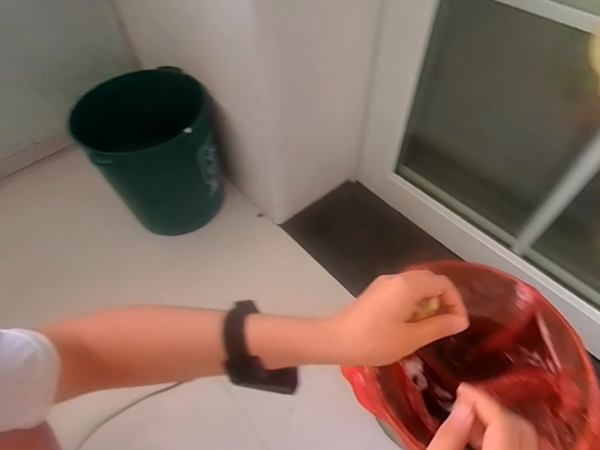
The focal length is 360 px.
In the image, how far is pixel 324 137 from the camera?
0.770 meters

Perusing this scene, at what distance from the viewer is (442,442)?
0.883 ft

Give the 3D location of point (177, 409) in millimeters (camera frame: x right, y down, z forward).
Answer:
(-207, 310, 612)

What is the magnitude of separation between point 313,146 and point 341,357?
1.784ft

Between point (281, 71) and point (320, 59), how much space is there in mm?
78

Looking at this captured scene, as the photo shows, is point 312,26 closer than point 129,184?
Yes

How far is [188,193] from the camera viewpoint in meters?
0.773

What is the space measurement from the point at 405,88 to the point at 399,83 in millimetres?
21

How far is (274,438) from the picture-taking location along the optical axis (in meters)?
0.598

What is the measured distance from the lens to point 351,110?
742mm

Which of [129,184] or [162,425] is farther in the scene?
[129,184]

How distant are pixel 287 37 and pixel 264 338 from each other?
496 millimetres

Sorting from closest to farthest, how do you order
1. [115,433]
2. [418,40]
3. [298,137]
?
1. [115,433]
2. [418,40]
3. [298,137]

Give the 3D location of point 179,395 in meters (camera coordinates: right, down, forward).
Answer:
(-0.205, 0.290, 0.618)

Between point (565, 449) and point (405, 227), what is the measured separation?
2.051ft

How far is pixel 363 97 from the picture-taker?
2.378 ft

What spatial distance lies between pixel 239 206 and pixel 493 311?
1.870 ft

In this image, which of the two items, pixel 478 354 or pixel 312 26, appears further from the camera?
pixel 312 26

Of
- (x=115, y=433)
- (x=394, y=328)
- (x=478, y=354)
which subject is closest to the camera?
(x=394, y=328)

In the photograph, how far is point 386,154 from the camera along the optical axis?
2.769 ft

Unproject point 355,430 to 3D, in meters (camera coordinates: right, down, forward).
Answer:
(0.090, 0.329, 0.583)

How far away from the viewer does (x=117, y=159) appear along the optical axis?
24.11 inches

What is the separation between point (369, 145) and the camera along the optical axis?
80.8cm
